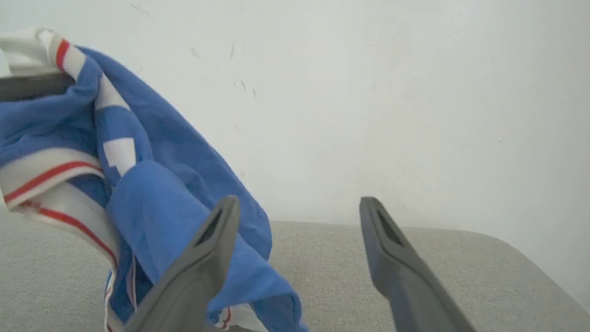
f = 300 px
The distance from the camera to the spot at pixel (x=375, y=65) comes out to 51.1 cm.
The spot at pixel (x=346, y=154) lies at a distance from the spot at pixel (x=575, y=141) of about 43.3 cm.
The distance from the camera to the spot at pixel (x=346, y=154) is 57.2 cm.
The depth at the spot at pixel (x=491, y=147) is 55.3 cm.
